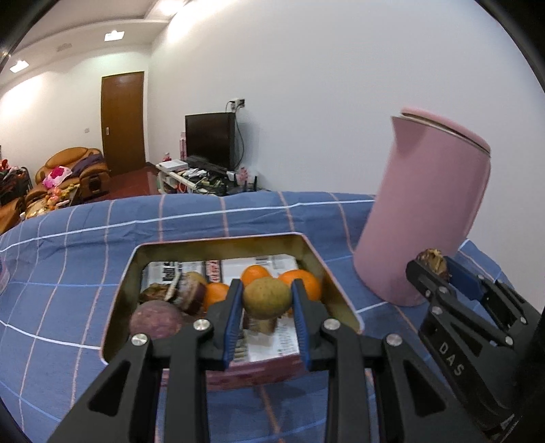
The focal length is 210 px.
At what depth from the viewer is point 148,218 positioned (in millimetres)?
252

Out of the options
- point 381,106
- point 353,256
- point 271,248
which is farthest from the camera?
point 381,106

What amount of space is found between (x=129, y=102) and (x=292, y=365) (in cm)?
456.1

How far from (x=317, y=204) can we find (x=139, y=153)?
4404mm

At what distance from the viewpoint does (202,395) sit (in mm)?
46

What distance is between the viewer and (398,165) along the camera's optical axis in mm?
176

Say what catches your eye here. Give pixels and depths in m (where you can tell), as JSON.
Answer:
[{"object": "tin", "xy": [340, 300], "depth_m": 0.166}, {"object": "yellow-green fruit", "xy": [267, 297], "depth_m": 0.100}, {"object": "cloth", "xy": [85, 245]}]

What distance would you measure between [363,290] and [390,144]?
0.861 meters

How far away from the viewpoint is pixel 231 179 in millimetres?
1389

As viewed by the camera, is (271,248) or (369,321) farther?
(271,248)

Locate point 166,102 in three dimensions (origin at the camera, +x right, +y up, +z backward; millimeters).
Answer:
(-1463, 1916, -2351)

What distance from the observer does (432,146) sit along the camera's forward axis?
12.9 centimetres

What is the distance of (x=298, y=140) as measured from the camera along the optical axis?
1.147 meters

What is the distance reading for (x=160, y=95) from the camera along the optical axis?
2.440 meters

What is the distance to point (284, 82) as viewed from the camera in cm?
105.5

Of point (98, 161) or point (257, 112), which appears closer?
point (257, 112)

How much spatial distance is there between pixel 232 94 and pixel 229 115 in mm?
326

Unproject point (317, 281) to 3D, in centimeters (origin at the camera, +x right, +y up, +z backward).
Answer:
(5.1, -4.8, -19.8)
